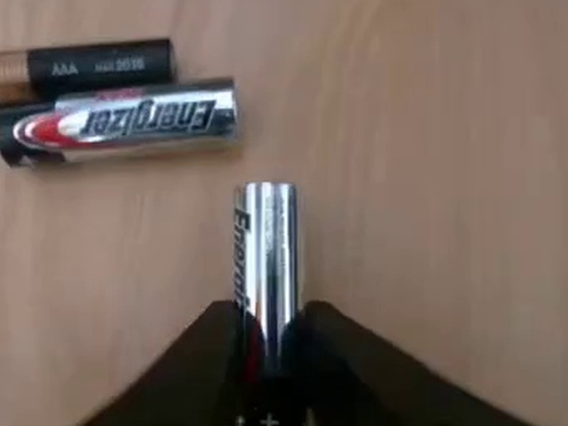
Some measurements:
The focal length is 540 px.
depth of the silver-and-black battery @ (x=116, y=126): 10.7cm.
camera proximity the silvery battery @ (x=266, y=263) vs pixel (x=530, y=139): The silvery battery @ (x=266, y=263).
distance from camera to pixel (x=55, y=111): 10.6cm.
